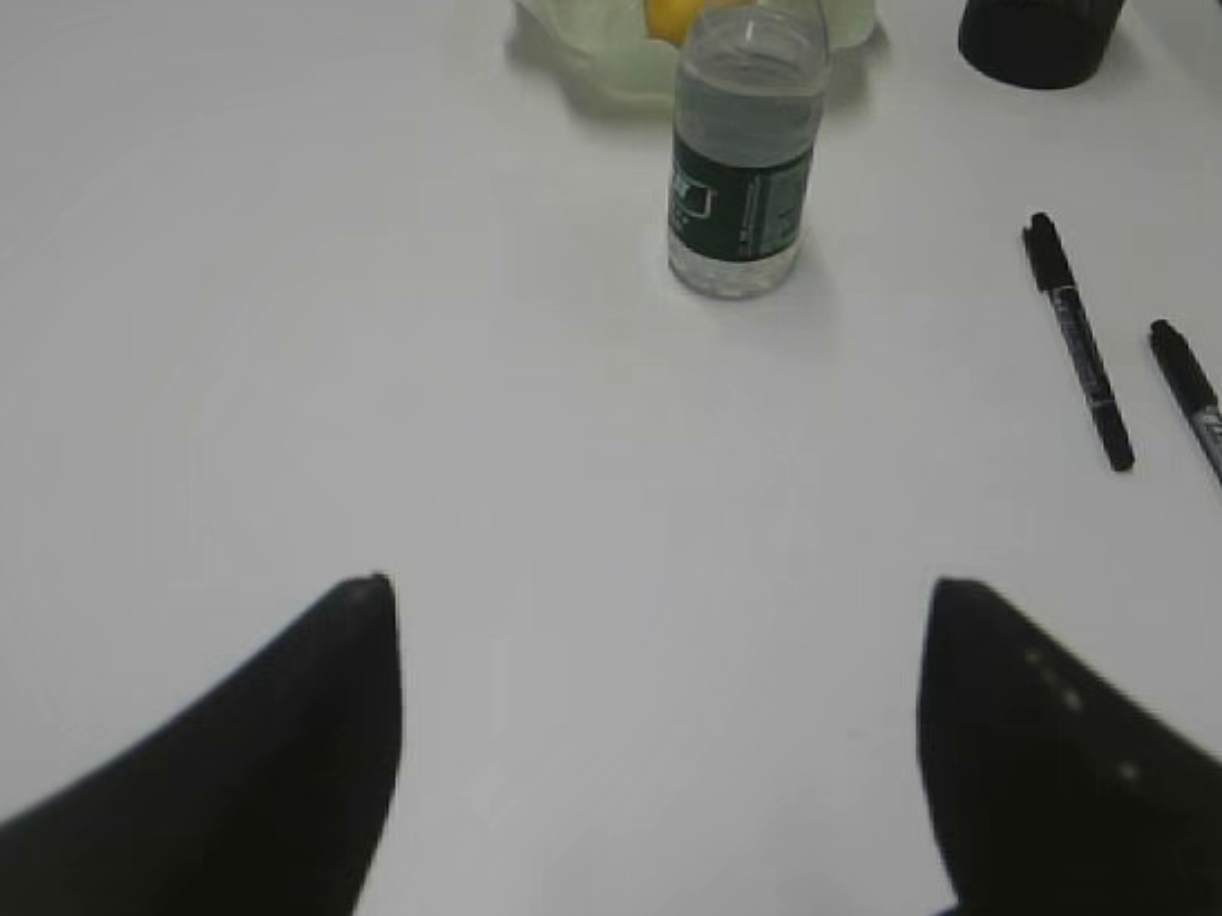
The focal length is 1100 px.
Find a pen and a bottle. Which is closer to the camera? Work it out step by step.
Pen: at (1180, 367), depth: about 46.1 cm
Bottle: at (753, 68), depth: about 40.4 cm
Comparison: 40.4 < 46.1
Closer: bottle
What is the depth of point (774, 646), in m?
0.382
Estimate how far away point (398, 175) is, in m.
0.541
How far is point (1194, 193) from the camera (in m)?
0.546
